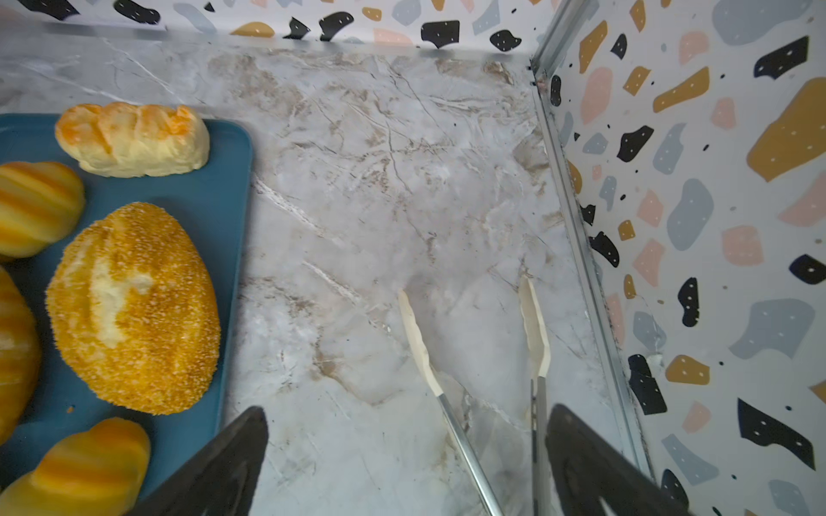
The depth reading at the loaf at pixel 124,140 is 26 centimeters.
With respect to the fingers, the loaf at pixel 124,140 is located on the left.
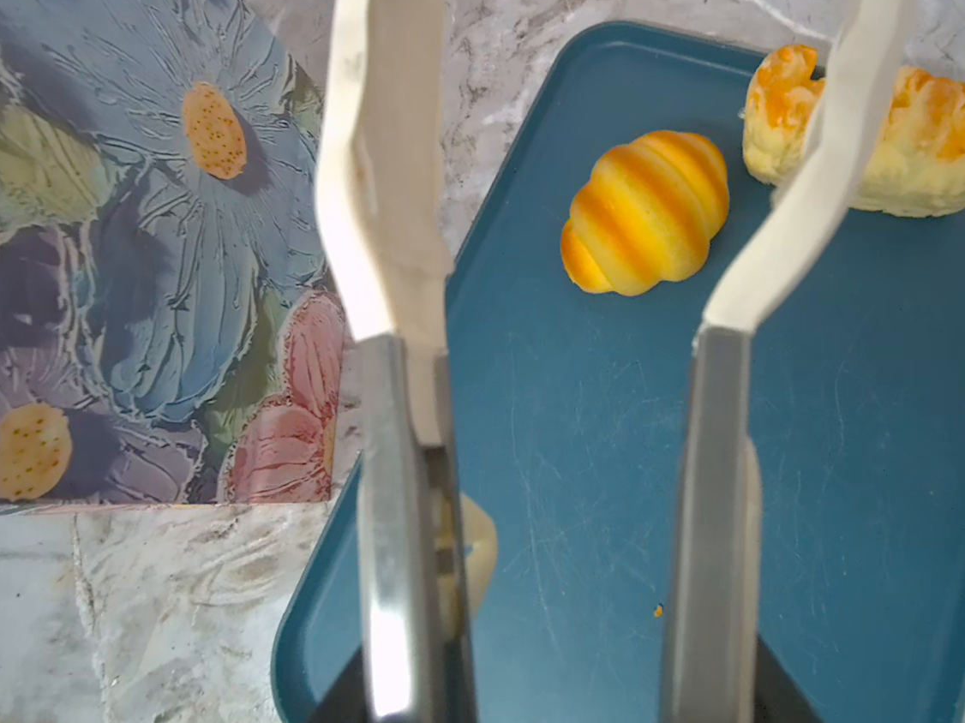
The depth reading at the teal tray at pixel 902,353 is 26 centimeters.
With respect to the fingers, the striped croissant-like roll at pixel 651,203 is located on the right.
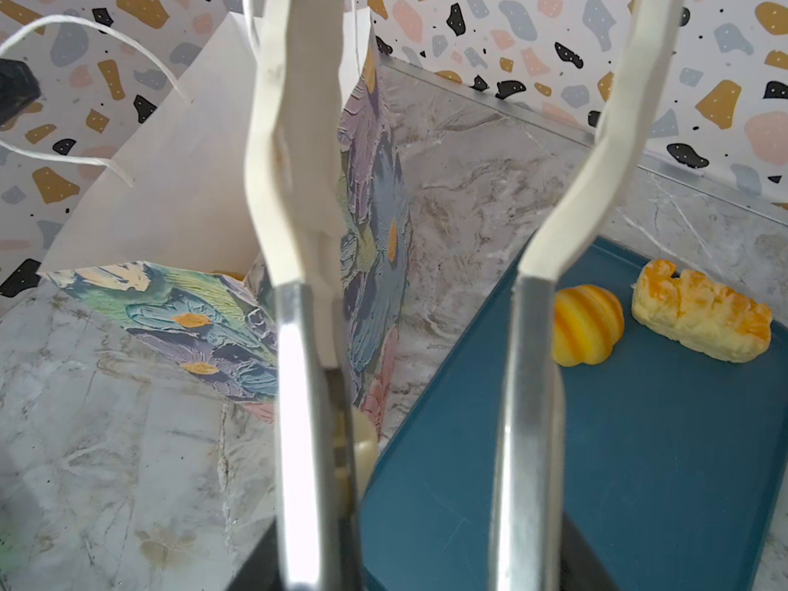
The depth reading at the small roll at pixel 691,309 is 39 centimeters.
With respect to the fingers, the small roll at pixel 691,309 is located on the right.
